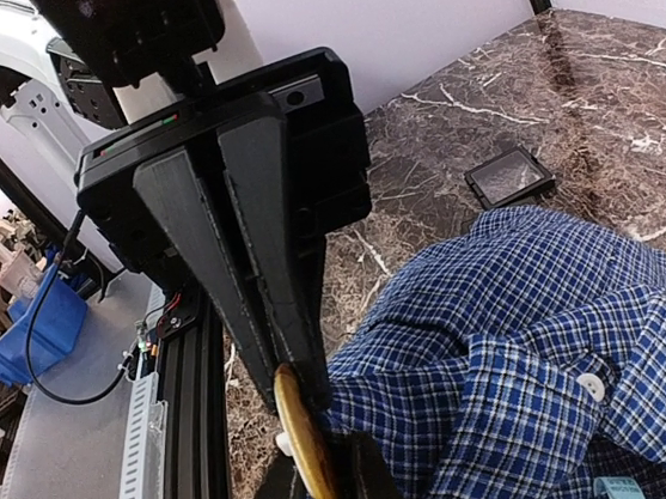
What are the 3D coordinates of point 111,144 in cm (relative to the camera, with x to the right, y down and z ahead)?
(-7.4, -3.5, 12.0)

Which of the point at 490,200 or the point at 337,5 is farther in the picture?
the point at 337,5

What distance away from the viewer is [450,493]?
11.4cm

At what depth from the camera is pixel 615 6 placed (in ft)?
1.46

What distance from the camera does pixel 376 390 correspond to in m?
0.14

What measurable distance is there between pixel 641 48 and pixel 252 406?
61.4 cm

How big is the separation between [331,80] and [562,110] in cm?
37.7

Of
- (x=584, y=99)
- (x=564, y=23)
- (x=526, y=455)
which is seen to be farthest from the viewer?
(x=564, y=23)

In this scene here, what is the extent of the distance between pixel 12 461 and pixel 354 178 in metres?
0.75

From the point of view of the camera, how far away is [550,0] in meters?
0.59

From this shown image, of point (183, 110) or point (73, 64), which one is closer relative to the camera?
point (183, 110)

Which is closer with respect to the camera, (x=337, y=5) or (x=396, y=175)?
(x=396, y=175)

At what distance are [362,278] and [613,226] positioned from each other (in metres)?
0.23

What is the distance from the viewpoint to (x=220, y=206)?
109 mm

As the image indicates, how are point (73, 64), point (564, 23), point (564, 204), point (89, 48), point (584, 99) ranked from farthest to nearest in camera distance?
1. point (564, 23)
2. point (584, 99)
3. point (564, 204)
4. point (73, 64)
5. point (89, 48)

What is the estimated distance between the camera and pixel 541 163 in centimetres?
35.6

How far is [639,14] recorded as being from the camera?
1.347 feet

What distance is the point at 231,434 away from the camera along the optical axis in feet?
1.07

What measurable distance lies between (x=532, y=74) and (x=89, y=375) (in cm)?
77.1

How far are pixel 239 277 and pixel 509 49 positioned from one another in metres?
0.63

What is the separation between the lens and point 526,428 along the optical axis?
0.12 m

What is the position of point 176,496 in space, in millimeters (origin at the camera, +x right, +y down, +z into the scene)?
(-140, 222, 304)

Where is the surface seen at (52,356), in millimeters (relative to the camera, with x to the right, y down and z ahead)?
(-517, 199, 617)
